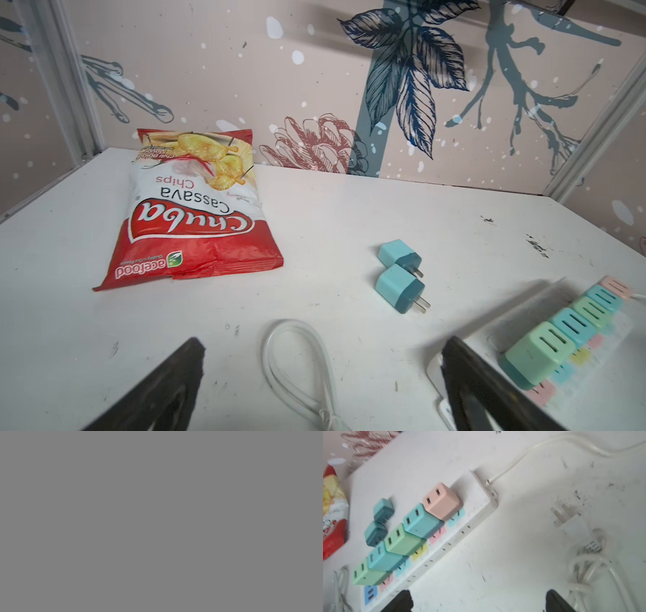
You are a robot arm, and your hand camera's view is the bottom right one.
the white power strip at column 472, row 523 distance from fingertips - 6.5 inches
